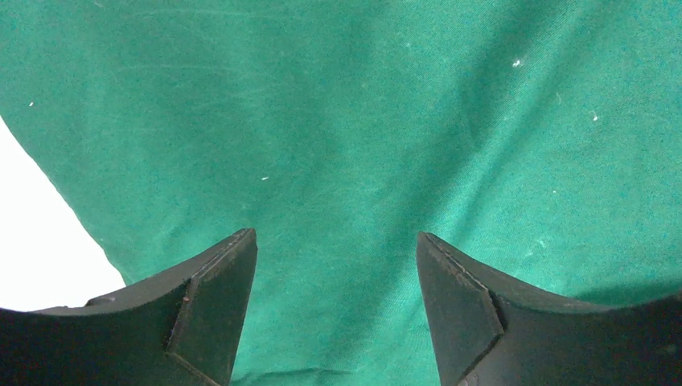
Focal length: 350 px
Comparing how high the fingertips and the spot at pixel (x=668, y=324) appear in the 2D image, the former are higher.
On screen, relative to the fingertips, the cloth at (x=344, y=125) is higher.
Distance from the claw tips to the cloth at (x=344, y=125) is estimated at 2.9 in.
